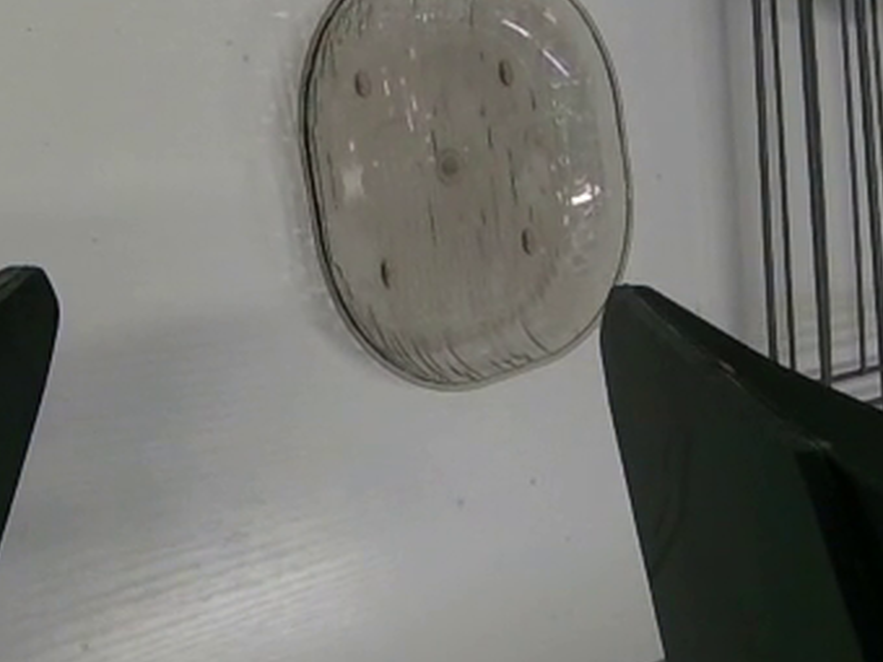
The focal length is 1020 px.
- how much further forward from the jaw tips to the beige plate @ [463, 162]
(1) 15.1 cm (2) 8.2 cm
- 1
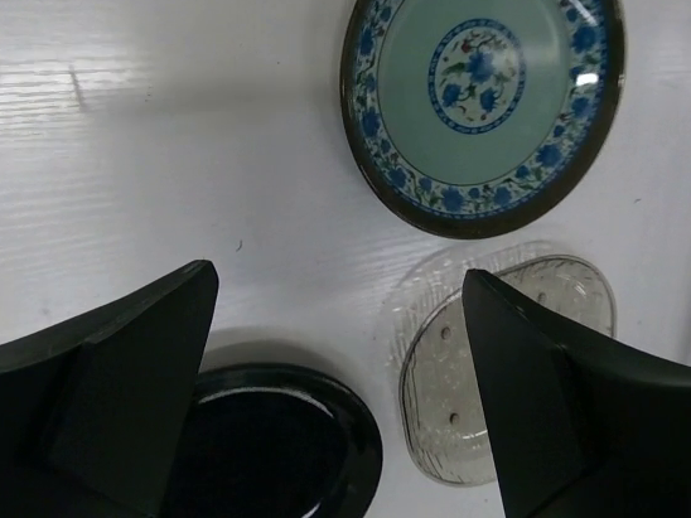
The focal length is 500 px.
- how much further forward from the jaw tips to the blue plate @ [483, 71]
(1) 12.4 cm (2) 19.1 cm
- 1
